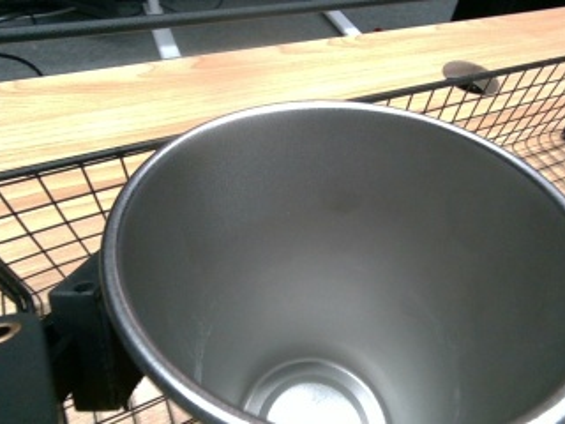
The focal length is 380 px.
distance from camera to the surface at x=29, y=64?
The surface at x=29, y=64 sits about 1229 mm away.
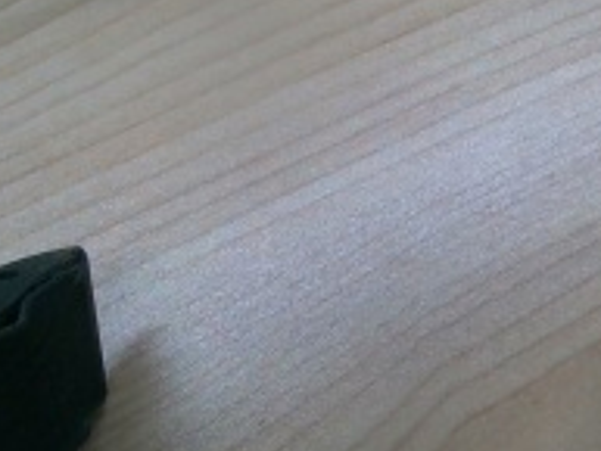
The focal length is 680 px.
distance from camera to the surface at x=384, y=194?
The surface at x=384, y=194 sits about 112 mm away.
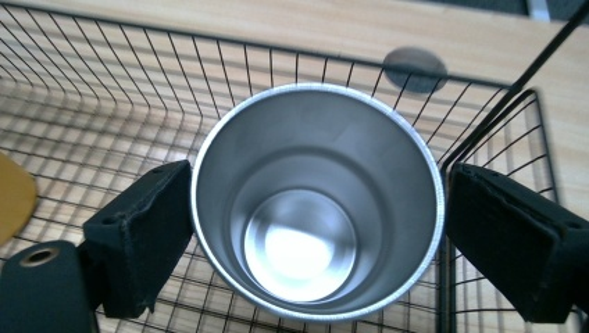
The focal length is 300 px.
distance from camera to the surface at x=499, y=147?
The surface at x=499, y=147 sits about 201 mm away.
